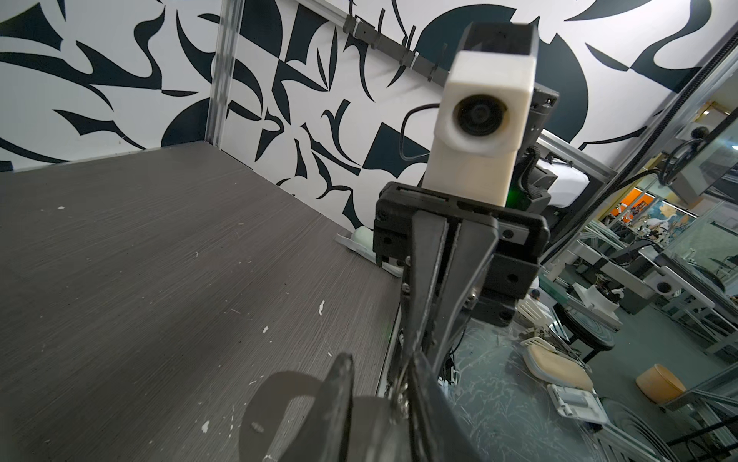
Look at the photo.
### Which is farther out, the point at (412, 444) or the point at (578, 285)?
the point at (578, 285)

### Tell me how far into the scene the point at (209, 21) sits, measured from the camera. In cm, please.
about 65.8 cm

### Find the depth of the point at (290, 419). In cm, please.
about 34.8 cm

### Distance between the point at (209, 21) and the point at (412, 444) please
In cm, please.
about 90.9 cm

### If you measured from the camera, would the point at (130, 396) or the point at (263, 243) be closer?
the point at (130, 396)

### Could you tell me how far apart the point at (572, 158) and the point at (290, 419) really are? In cm, please.
about 73.0 cm

